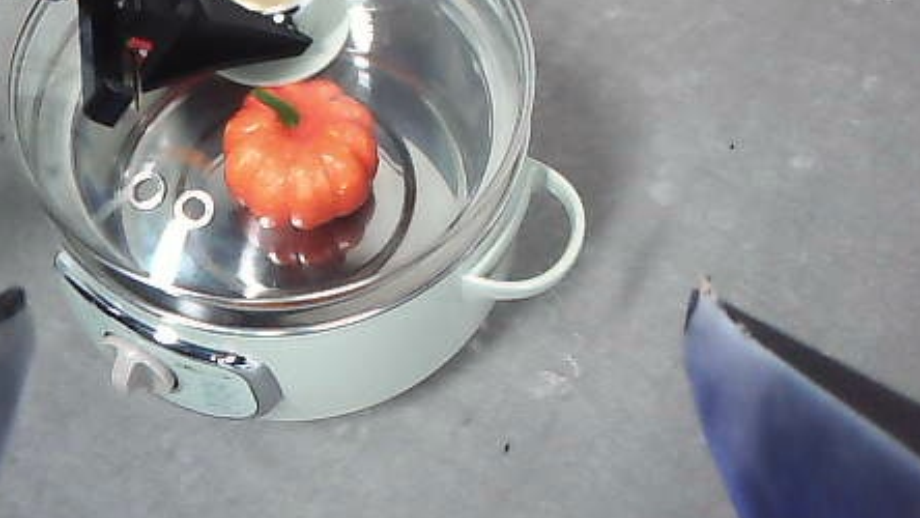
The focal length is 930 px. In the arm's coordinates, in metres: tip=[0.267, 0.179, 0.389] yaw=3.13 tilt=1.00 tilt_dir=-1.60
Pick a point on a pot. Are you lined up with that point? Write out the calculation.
Pot: pixel (307, 355)
Going straight down, the gripper lands: below the image
Offset right in the image ~ -0.016 m
Offset up in the image ~ 0.099 m
Image right, in the arm's axes = (cos(yaw), sin(yaw)) = (cos(3.13), sin(3.13)) = (-1.000, 0.012)
Image up, in the arm's axes = (-sin(yaw), cos(yaw)) = (-0.012, -1.000)
Move = offset right * image right + offset up * image up = -0.016 * (-1.000, 0.012) + 0.099 * (-0.012, -1.000) = (0.015, -0.099) m
Goal = tip + move = (0.267, 0.179) + (0.015, -0.099) = (0.282, 0.080) m
Distance to move = sqrt(0.015**2 + (-0.099)**2) = 0.100 m
Lined up (within 0.02 m)? 0.100 >= 0.02, so no
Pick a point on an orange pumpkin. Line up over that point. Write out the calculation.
Orange pumpkin: pixel (299, 152)
Going straight down, the gripper lands: below the image
Offset right in the image ~ -0.024 m
Offset up in the image ~ 0.205 m
Image right, in the arm's axes = (cos(yaw), sin(yaw)) = (cos(3.13), sin(3.13)) = (-1.000, 0.012)
Image up, in the arm's axes = (-sin(yaw), cos(yaw)) = (-0.012, -1.000)
Move = offset right * image right + offset up * image up = -0.024 * (-1.000, 0.012) + 0.205 * (-0.012, -1.000) = (0.022, -0.205) m
Goal = tip + move = (0.267, 0.179) + (0.022, -0.205) = (0.289, -0.026) m
Distance to move = sqrt(0.022**2 + (-0.205)**2) = 0.206 m
Lined up already (within 0.02 m)? 0.206 >= 0.02, so no
